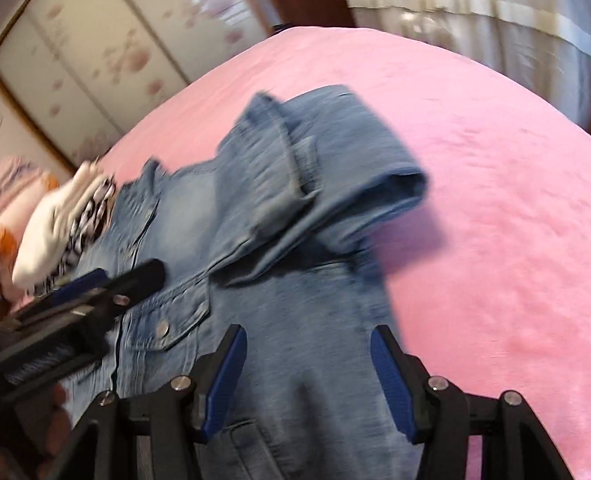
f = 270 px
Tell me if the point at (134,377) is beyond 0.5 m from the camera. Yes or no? no
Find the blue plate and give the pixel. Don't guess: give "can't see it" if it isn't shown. can't see it
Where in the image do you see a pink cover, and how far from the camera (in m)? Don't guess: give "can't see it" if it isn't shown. (507,220), 0.139 m
